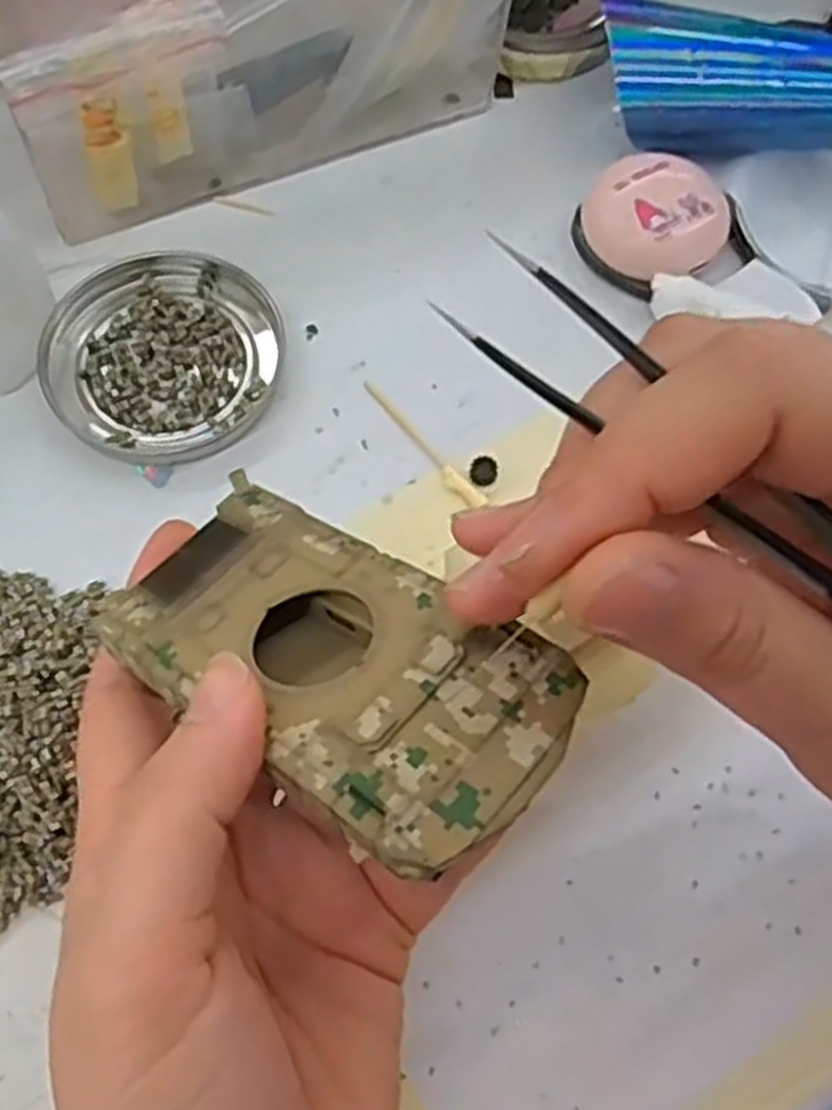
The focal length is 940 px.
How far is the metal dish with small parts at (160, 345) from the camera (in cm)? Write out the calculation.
Edges: (36, 363), (283, 361)
Physical span ≈ 8.4 cm
Span in pixels = √((283 − 36)² + (363 − 361)²) = 247 px
Depth = focal length × physical span ÷ span in pixels = 940 × 8.4 ÷ 247 = 32.0 cm
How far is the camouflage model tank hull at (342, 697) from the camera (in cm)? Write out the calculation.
Edges: (185, 541), (532, 801)
Physical span ≈ 8.7 cm
Span in pixels = √((532 − 185)² + (801 − 541)²) = 434 px
Depth = focal length × physical span ÷ span in pixels = 940 × 8.7 ÷ 434 = 18.8 cm
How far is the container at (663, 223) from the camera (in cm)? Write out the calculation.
Edges: (575, 223), (732, 223)
Physical span ≈ 5.4 cm
Span in pixels = 732 − 575 = 157 px
Depth = focal length × physical span ÷ span in pixels = 940 × 5.4 ÷ 157 = 32.3 cm
